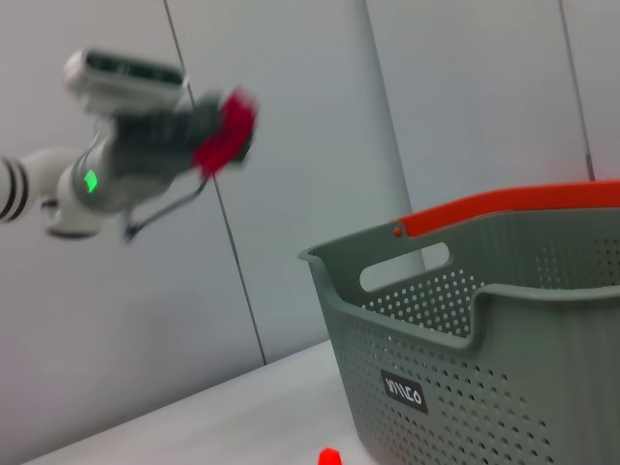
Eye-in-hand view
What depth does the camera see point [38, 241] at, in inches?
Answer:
It's about 30.4 inches away.
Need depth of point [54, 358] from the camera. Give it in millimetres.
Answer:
Approximately 790 millimetres.
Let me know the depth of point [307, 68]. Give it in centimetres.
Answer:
Roughly 89.1 centimetres.
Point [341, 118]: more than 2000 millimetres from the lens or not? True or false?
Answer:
False
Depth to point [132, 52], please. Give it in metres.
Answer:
Roughly 0.802 metres from the viewpoint.
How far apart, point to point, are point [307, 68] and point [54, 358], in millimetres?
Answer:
Close to 545 millimetres.
